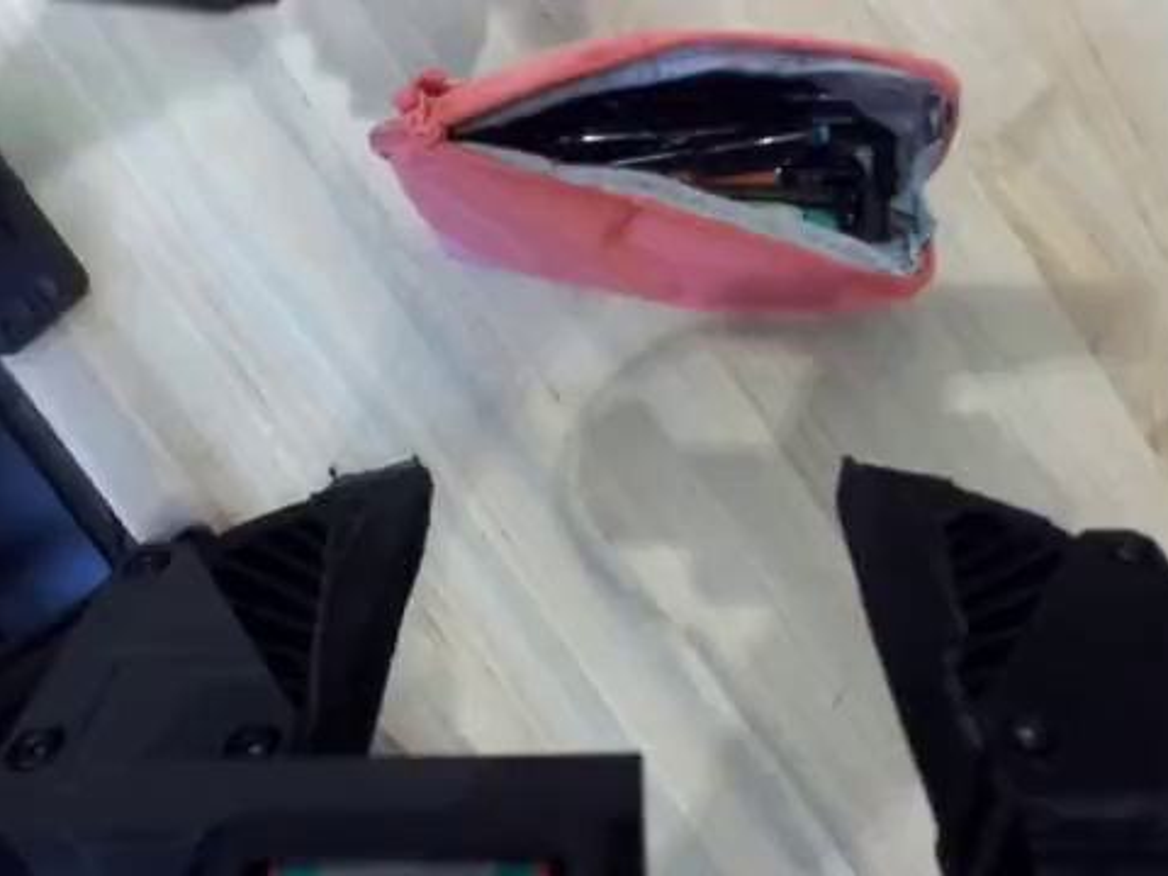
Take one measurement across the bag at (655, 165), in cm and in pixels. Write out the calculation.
Real size ≈ 21.7 cm
Edges: (374, 149), (926, 182)
Apparent size = √((926 - 374)² + (182 - 149)²) = 553 px
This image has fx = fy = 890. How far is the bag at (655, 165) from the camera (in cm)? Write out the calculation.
Depth = focal length · real size / apparent size = 890 · 21.7 / 553 = 34.9 cm
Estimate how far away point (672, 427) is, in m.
0.423
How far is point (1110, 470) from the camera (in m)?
0.396
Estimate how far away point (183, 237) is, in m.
0.443
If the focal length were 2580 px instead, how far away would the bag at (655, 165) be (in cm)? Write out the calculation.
Depth = focal length · real size / apparent size = 2580 · 21.7 / 553 = 101.2 cm
